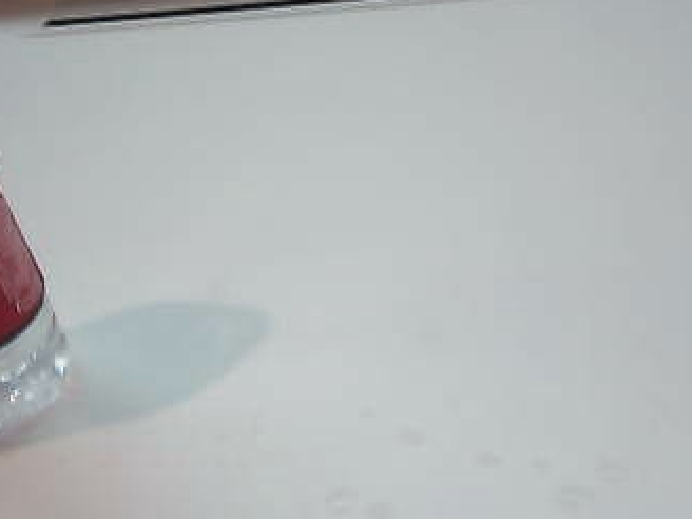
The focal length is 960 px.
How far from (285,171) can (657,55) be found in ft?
0.63

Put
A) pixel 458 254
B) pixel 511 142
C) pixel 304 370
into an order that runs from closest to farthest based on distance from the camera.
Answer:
pixel 304 370 < pixel 458 254 < pixel 511 142

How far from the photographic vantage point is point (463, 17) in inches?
22.53

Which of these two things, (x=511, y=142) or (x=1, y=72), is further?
(x=1, y=72)

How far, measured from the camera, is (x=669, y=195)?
0.38 metres

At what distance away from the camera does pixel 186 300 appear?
372 millimetres

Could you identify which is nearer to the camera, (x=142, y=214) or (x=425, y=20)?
(x=142, y=214)

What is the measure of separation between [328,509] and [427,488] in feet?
0.10

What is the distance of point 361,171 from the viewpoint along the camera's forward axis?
0.43 meters

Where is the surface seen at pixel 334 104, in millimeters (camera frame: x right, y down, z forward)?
(-6, -80, 503)

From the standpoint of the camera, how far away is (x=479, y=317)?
0.33 m

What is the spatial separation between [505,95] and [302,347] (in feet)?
0.66

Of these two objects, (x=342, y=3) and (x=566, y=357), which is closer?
(x=566, y=357)

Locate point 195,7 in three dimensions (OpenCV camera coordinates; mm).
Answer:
(-104, -172, 674)

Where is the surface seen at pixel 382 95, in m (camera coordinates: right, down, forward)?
(0.019, -0.084, 0.500)

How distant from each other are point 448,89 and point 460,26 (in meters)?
0.09

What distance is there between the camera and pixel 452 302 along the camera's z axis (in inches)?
13.42

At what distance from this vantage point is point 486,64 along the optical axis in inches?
20.12

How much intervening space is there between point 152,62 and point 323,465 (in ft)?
1.26

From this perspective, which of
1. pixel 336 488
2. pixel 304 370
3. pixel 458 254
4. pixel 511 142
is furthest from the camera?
pixel 511 142

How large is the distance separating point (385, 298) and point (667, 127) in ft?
0.52

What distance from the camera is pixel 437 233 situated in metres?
0.38

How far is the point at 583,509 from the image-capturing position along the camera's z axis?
0.25 meters
